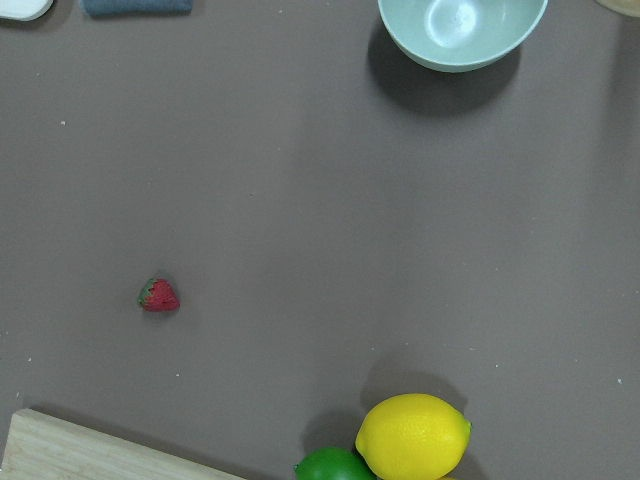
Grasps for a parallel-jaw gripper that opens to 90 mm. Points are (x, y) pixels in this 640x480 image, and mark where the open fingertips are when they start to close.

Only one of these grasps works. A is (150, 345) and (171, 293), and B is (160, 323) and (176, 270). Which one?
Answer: B

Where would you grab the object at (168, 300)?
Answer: [[163, 268], [167, 321]]

